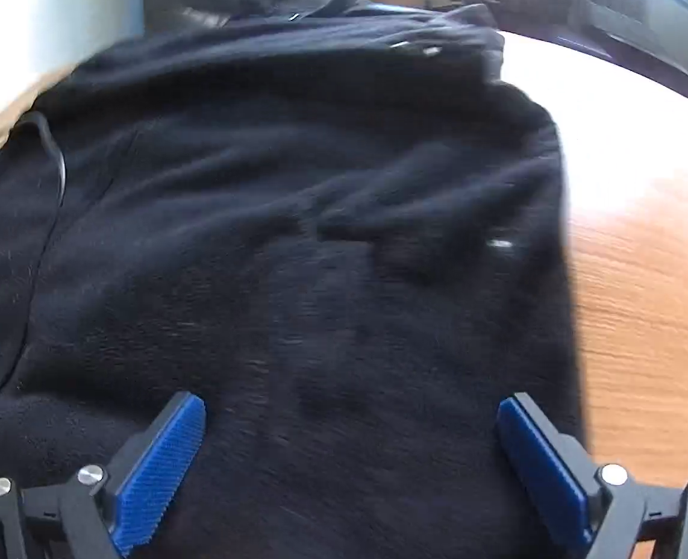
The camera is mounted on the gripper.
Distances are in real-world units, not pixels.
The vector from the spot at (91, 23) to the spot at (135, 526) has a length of 120 centimetres.
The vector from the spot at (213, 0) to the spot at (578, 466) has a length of 123 centimetres.
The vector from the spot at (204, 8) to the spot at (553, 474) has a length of 123 centimetres.
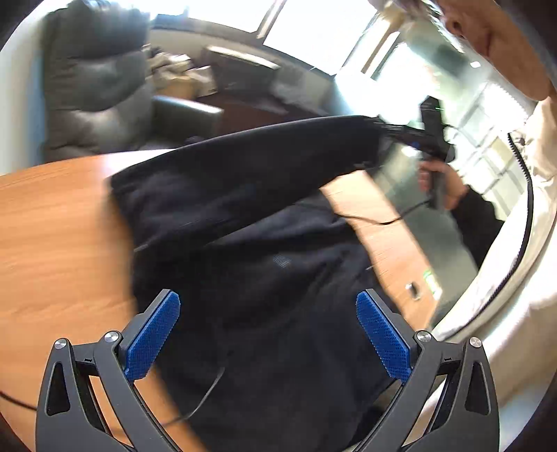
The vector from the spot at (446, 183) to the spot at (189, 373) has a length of 50 centimetres.
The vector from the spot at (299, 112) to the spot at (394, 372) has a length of 199 centimetres.
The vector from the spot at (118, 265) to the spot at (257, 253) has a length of 23 centimetres.
